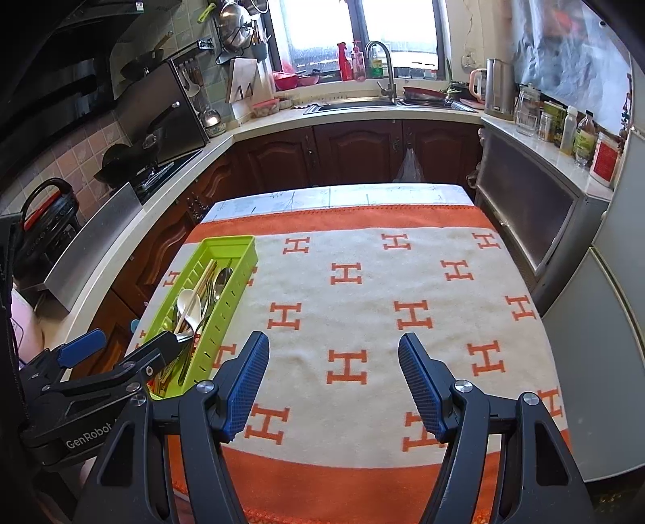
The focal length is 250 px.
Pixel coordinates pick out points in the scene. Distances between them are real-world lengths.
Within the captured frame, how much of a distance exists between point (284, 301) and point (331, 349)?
0.347 feet

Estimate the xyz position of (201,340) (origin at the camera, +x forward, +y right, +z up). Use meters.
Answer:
(0.270, -0.165, -0.078)

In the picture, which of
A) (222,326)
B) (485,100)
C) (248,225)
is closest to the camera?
(222,326)

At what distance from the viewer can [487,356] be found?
25.3 cm

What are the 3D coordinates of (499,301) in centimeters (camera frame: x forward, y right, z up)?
(30.2, 24.2, -3.5)

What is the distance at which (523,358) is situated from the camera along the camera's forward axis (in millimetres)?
238

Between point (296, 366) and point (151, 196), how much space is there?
0.65 meters

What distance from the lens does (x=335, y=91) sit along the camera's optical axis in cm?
114.7

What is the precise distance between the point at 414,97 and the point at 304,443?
1.31 m

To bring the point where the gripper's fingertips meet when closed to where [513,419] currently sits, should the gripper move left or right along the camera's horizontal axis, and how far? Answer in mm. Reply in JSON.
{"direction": "right", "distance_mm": 63}

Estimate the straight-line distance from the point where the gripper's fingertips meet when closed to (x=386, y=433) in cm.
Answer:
16.3

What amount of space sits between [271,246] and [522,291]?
44.2cm

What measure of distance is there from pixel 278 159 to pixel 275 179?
0.326 ft

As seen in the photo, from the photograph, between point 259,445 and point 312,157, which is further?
point 312,157

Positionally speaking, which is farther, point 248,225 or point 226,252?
point 248,225

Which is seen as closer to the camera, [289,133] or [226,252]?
[226,252]

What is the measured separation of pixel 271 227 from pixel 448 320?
37.4 cm

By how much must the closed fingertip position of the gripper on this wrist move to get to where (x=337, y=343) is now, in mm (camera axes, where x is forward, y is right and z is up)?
(172, 3, -45)

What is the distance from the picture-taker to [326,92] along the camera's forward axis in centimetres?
115.5

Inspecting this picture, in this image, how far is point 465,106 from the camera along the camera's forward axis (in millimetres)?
887

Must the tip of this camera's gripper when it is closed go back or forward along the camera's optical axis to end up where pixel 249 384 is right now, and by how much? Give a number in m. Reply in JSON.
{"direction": "back", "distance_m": 0.040}

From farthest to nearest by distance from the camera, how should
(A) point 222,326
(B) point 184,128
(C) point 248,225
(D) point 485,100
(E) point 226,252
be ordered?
(D) point 485,100, (B) point 184,128, (C) point 248,225, (E) point 226,252, (A) point 222,326

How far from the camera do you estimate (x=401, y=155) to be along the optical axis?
3.075ft

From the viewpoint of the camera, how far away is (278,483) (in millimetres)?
188

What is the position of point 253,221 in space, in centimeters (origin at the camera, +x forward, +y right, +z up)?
(51.3, -17.6, 12.2)

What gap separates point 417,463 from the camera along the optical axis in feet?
0.62

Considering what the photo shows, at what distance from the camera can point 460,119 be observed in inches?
30.28
